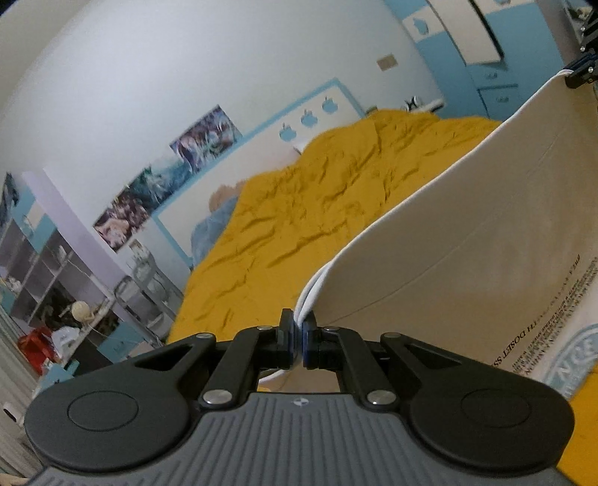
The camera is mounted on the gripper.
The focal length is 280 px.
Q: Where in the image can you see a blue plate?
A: The camera can't see the blue plate from here.
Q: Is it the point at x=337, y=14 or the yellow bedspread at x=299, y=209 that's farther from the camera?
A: The point at x=337, y=14, it's more distant.
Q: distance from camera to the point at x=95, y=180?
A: It's roughly 158 centimeters from the lens.
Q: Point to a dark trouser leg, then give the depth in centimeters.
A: The camera can't see the dark trouser leg from here.
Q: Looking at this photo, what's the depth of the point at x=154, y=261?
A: That's 182 centimeters.
